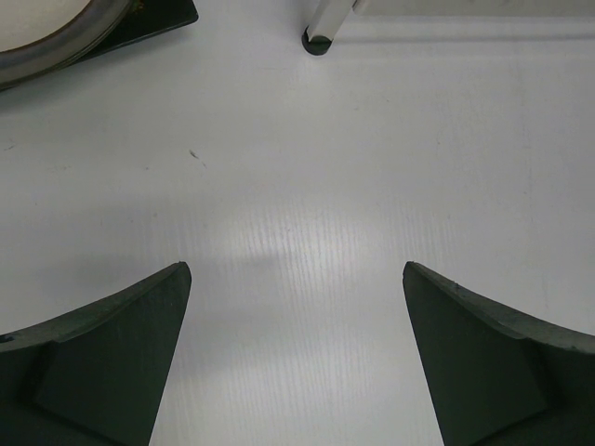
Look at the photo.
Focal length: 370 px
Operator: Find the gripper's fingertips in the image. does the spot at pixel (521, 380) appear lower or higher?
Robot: lower
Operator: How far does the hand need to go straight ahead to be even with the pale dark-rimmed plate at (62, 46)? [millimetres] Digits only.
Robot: 132
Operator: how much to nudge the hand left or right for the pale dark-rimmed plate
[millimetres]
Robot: left: 136
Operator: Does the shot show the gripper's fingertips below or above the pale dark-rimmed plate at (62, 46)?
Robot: below
